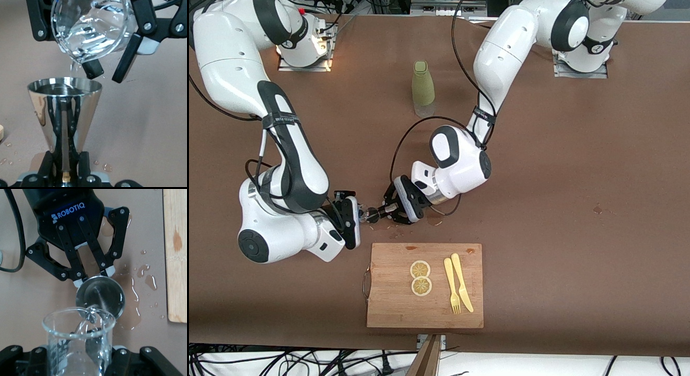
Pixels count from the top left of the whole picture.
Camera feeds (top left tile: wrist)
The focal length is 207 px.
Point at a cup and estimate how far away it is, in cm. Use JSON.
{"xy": [91, 22], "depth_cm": 16.3}
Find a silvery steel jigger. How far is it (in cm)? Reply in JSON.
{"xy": [65, 110], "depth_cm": 11.1}
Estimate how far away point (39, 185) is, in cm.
11.2
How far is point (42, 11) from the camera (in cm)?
18.1
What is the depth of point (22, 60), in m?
0.35
